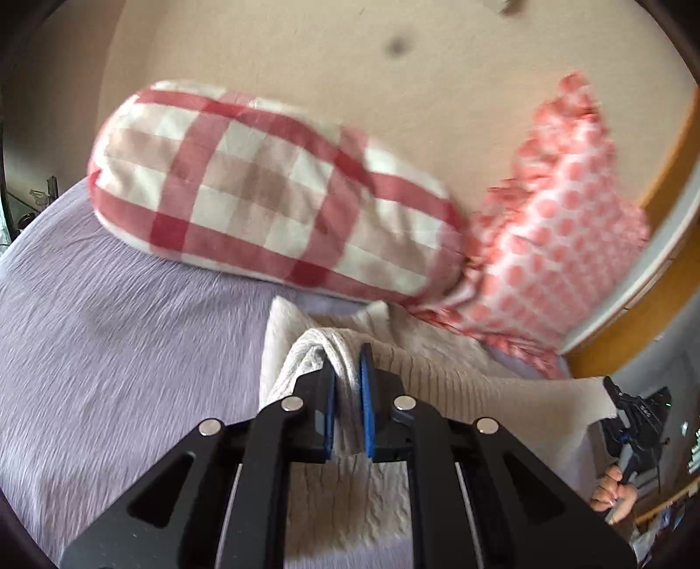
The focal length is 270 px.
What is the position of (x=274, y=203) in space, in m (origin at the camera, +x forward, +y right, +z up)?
(0.209, -0.061, 0.069)

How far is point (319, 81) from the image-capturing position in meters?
0.27

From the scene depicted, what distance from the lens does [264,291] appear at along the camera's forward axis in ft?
0.86

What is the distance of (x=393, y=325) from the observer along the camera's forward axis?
0.32 m

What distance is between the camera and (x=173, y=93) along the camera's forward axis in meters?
0.17

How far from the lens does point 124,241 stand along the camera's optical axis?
203 millimetres

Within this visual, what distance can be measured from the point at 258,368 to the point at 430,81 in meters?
0.38

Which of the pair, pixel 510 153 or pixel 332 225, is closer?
pixel 332 225

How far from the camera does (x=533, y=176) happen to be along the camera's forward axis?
10.85 inches

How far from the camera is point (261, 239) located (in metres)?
0.22

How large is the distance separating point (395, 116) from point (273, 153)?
195mm

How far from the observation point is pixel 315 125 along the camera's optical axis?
23.2 centimetres

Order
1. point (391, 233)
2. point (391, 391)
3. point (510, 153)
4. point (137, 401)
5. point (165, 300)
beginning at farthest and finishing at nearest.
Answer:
1. point (510, 153)
2. point (391, 233)
3. point (165, 300)
4. point (137, 401)
5. point (391, 391)

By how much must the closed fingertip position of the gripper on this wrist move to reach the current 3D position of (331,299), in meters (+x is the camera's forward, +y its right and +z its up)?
(0.169, -0.019, 0.021)

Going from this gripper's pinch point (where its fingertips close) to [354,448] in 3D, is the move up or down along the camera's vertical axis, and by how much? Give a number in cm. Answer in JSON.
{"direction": "down", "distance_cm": 3.2}

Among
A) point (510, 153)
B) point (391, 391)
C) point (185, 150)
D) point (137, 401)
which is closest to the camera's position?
point (391, 391)

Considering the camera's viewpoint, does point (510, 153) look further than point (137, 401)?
Yes

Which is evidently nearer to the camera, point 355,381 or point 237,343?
point 355,381

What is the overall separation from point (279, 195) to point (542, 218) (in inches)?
12.84

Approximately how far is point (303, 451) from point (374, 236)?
0.21 meters

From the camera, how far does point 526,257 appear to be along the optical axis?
12.08 inches

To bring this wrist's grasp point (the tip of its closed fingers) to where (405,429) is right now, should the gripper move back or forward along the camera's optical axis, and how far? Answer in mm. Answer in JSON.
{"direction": "back", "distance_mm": 59}

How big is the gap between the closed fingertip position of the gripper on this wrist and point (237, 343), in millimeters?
124

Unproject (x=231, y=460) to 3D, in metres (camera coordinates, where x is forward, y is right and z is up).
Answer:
(0.062, -0.035, -0.052)

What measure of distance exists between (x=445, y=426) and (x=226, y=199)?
21.0 centimetres

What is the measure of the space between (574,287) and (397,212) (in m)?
0.36

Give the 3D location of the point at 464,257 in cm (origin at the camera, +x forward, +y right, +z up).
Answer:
(30.4, 14.2, 3.6)
